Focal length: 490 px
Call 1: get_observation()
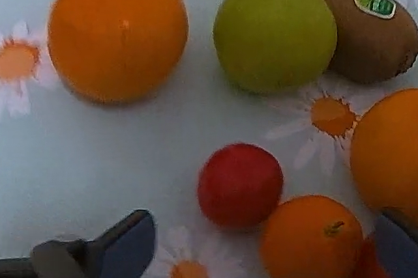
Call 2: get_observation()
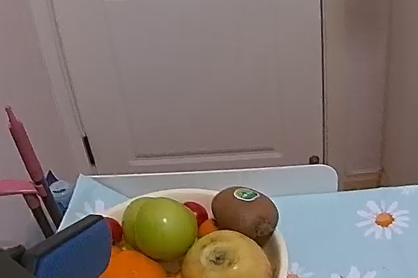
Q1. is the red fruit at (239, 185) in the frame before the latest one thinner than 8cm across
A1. Yes.

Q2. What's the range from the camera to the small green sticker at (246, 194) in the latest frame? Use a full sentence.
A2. The camera sees the small green sticker at (246, 194) in the latest frame at a depth of 42.0cm.

